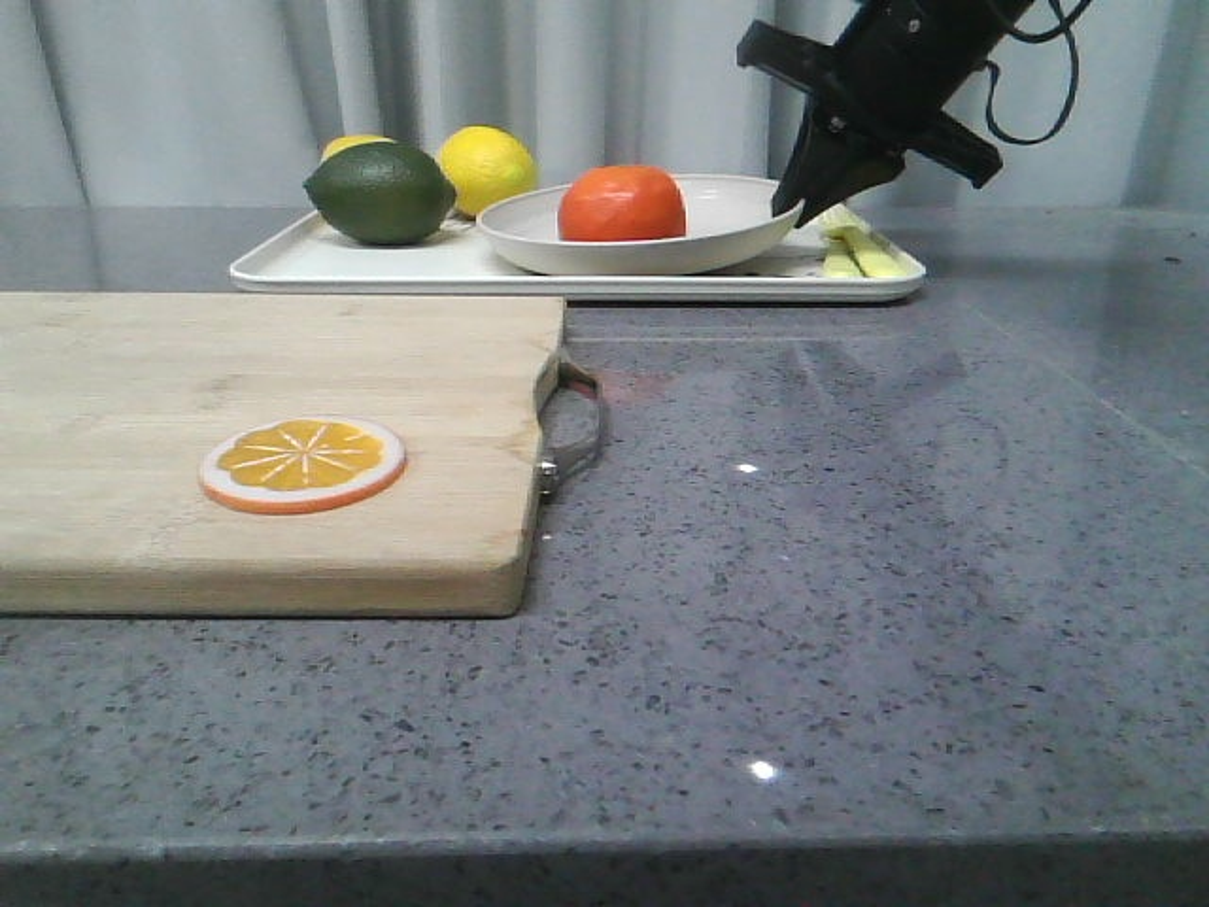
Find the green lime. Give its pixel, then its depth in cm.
(363, 195), 57.2 cm
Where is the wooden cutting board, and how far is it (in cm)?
(248, 496), 24.8 cm
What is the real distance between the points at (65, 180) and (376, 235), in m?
0.331
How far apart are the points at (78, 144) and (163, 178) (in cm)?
6.6
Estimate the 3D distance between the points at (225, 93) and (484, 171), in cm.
23.1
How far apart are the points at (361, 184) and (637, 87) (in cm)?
32.1
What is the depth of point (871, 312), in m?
0.483
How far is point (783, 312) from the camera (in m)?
0.483
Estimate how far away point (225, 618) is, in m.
0.231
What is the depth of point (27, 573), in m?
0.227
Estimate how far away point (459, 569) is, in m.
0.227
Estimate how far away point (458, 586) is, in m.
0.227
